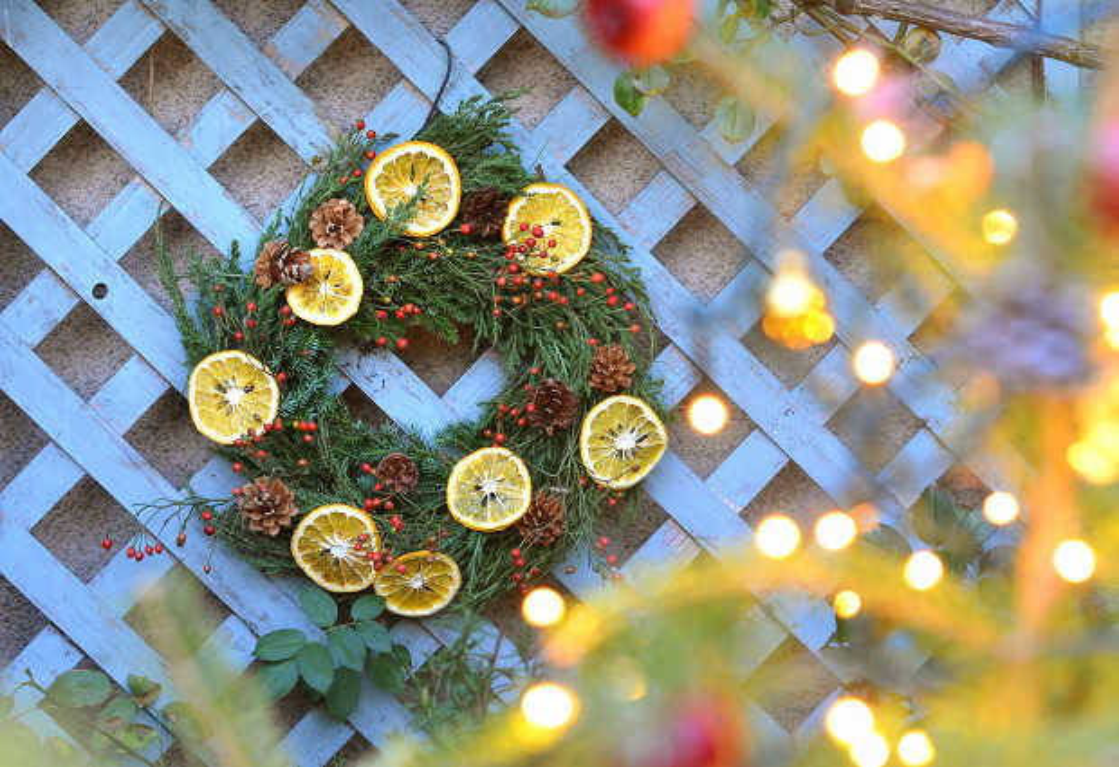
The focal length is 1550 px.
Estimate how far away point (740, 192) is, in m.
1.087
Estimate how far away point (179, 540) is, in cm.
104.3
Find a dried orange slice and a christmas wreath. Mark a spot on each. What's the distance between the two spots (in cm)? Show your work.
Dried orange slice: at (412, 181), depth ≈ 103.2 cm
Christmas wreath: at (370, 302), depth ≈ 103.7 cm
Gap across the image ≈ 8.5 cm
Depth gap = 103.7 − 103.2 = 0.5 cm
Distance = √(gap across the image² + depth gap²) = √(8.5² + 0.5²) = 8.5 cm
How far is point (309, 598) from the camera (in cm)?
103.5
